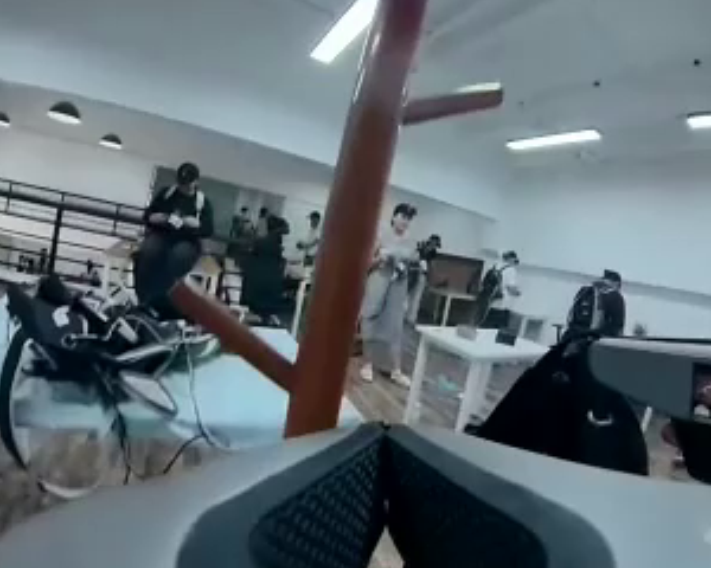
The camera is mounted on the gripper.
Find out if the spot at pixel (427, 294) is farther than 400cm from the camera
yes
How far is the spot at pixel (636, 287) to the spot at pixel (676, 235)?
roughly 80.8cm
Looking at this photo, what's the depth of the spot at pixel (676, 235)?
roughly 323.8cm
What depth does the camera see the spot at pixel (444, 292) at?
roughly 624.8cm
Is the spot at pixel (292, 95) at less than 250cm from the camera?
no
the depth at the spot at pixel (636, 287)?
roughly 365.5cm
